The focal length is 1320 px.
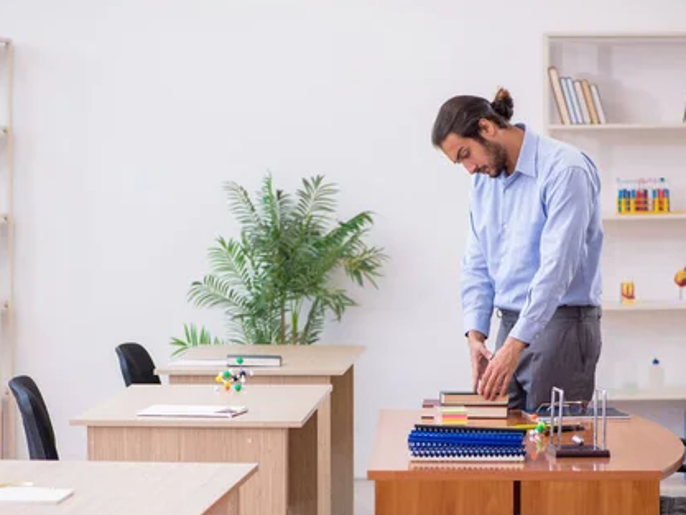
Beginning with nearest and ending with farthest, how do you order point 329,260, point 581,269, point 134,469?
1. point 134,469
2. point 581,269
3. point 329,260

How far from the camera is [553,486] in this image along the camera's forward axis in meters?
3.12

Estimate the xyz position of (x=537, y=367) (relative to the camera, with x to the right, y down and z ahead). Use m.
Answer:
(0.58, 0.33, 3.95)

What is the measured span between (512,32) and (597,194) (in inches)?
144

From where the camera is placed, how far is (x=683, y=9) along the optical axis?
24.5 feet

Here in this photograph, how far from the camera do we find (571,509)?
3.12 m

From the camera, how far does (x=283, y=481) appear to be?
415 centimetres

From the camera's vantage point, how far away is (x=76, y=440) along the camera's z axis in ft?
25.4

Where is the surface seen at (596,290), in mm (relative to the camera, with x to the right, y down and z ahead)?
(767, 100, 4013)

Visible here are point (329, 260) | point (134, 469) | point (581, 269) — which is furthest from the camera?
point (329, 260)

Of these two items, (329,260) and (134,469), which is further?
(329,260)

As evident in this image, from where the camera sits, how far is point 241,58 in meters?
7.61

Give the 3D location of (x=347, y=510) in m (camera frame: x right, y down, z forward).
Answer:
(0.02, 1.22, 6.35)

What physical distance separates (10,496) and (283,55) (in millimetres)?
5020

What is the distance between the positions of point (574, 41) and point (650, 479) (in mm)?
4724

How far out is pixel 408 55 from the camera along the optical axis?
7537 millimetres

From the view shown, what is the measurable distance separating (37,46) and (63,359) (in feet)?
5.97

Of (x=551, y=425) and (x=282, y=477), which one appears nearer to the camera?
(x=551, y=425)

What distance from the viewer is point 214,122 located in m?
7.63

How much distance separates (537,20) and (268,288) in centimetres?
215

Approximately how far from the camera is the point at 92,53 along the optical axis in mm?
7654

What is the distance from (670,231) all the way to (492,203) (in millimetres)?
3621
